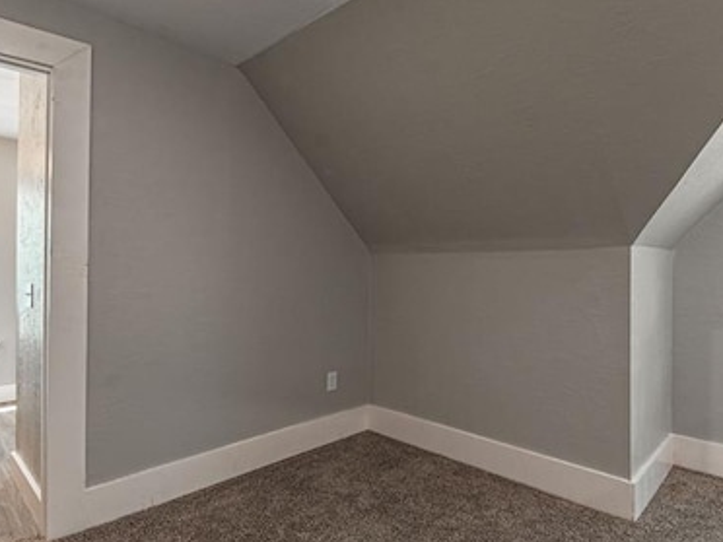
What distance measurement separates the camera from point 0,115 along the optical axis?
363 cm

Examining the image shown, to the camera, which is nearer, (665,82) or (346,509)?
(665,82)

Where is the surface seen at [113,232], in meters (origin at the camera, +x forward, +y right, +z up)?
(2.17, -1.10, 0.17)

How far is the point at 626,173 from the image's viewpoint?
1915mm

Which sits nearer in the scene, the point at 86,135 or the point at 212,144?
the point at 86,135

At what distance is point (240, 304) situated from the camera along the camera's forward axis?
265cm

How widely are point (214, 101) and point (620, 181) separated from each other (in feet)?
6.50

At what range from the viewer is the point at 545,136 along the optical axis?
1975 millimetres

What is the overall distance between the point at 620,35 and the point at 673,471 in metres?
2.35

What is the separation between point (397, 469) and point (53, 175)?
2.20 m

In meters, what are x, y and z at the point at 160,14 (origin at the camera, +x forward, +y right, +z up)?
(2.13, -0.87, 1.11)

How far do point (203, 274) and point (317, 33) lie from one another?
1285 millimetres

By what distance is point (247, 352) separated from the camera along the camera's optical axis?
2.68 meters

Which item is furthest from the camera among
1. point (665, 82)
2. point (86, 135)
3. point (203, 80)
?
point (203, 80)

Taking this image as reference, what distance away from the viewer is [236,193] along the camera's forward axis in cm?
262

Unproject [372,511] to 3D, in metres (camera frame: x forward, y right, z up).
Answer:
(2.18, 0.05, -1.12)

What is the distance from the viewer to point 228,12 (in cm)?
209

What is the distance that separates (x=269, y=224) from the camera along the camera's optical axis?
2779 millimetres

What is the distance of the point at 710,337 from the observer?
261 cm

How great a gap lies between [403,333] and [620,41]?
81.9 inches

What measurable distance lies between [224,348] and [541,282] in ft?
5.65

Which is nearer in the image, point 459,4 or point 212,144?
point 459,4

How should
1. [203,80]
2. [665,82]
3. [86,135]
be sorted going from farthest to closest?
[203,80]
[86,135]
[665,82]
